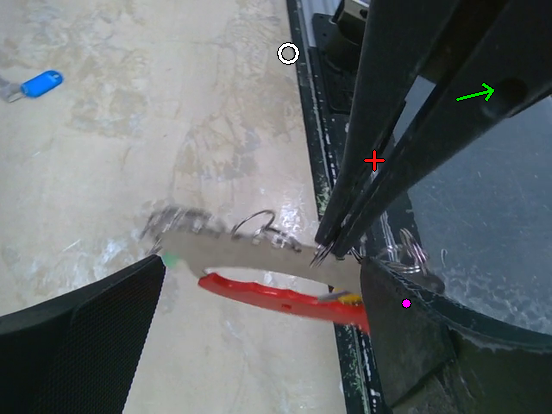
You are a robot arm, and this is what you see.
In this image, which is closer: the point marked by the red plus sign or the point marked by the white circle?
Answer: The point marked by the red plus sign
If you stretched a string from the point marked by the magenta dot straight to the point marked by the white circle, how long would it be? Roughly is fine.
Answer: Approx. 20 inches
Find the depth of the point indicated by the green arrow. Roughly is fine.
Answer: Approx. 3 inches
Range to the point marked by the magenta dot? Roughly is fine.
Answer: Approx. 4 inches
